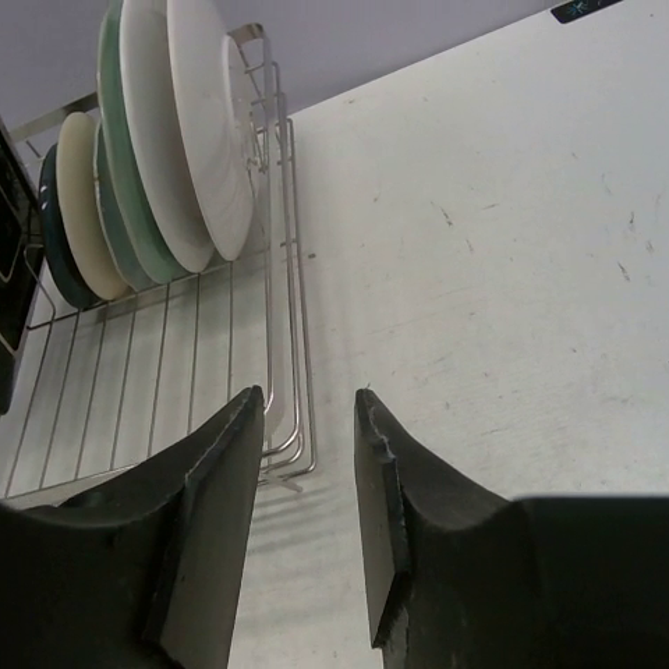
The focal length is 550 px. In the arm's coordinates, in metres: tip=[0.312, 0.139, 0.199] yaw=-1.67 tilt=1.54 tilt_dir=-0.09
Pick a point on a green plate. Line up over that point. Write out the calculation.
Green plate: at (155, 257)
Where the gripper would land: (448, 569)
Offset right in the picture ≈ -0.159 m
Offset up in the picture ≈ 0.198 m
Picture right, in the arm's axes = (cos(yaw), sin(yaw)) = (cos(-1.67), sin(-1.67)) = (-0.099, -0.995)
Picture up, in the arm's axes = (-sin(yaw), cos(yaw)) = (0.995, -0.099)
Move = offset right · picture right + offset up · picture up = -0.159 · (-0.099, -0.995) + 0.198 · (0.995, -0.099) = (0.213, 0.139) m
New position = tip + move = (0.312, 0.139) + (0.213, 0.139) = (0.525, 0.278) m
Distance to move = √(0.213² + 0.139²) = 0.254 m
Already lined up (within 0.02 m)? 0.254 ≥ 0.02, so no
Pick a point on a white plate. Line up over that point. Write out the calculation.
White plate: at (145, 73)
Where the gripper would land: (448, 569)
Offset right in the picture ≈ -0.105 m
Offset up in the picture ≈ 0.236 m
Picture right, in the arm's axes = (cos(yaw), sin(yaw)) = (cos(-1.67), sin(-1.67)) = (-0.099, -0.995)
Picture up, in the arm's axes = (-sin(yaw), cos(yaw)) = (0.995, -0.099)
Move = offset right · picture right + offset up · picture up = -0.105 · (-0.099, -0.995) + 0.236 · (0.995, -0.099) = (0.245, 0.081) m
New position = tip + move = (0.312, 0.139) + (0.245, 0.081) = (0.557, 0.220) m
Distance to move = √(0.245² + 0.081²) = 0.258 m
Already lined up (within 0.02 m)? 0.258 ≥ 0.02, so no
